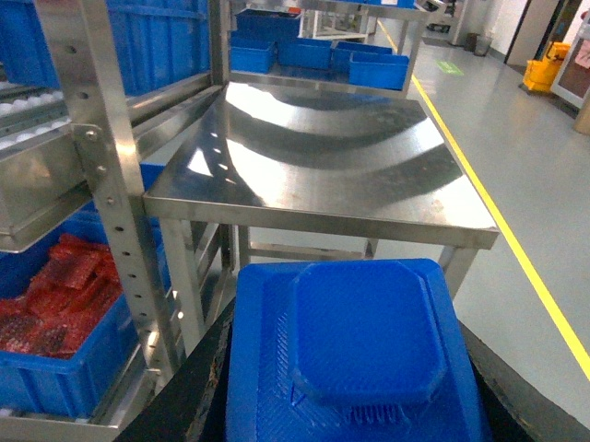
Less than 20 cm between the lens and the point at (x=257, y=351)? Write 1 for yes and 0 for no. 1
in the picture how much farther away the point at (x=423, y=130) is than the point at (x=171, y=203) Just about 32.8 cm.
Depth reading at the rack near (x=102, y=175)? 48.7 cm or so.
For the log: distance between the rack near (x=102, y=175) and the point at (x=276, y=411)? Somewhere around 50.6 cm.
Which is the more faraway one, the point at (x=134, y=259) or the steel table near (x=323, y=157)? Probably the steel table near (x=323, y=157).
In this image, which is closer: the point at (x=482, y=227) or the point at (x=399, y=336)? The point at (x=399, y=336) is the nearer one.
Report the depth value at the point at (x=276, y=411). It's roughly 6.4 cm from the lens.
